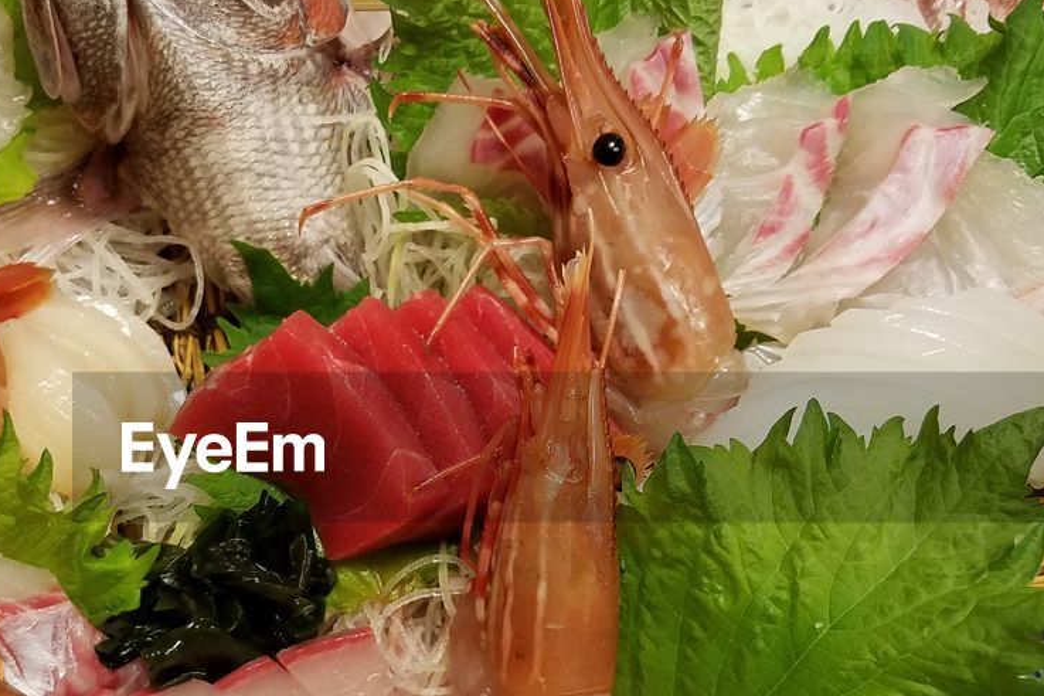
Need depth of the white fish sashimi slice located at (870, 231) from the camera. I need it in inches.
10.6
